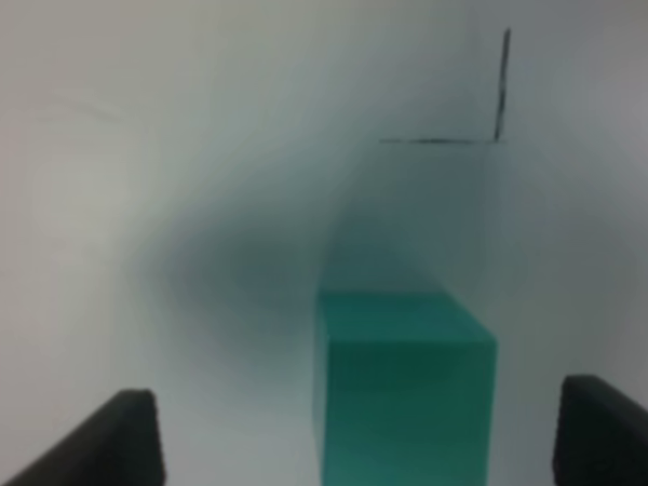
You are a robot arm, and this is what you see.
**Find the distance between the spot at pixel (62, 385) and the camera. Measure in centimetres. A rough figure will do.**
18 centimetres

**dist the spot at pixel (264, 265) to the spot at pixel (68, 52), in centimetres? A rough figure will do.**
7 centimetres

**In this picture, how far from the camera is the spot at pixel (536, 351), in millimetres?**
191 millimetres

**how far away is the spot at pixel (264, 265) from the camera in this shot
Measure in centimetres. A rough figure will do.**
18 centimetres

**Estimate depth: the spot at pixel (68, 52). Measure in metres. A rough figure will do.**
0.17 metres

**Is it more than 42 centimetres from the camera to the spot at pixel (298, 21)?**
no

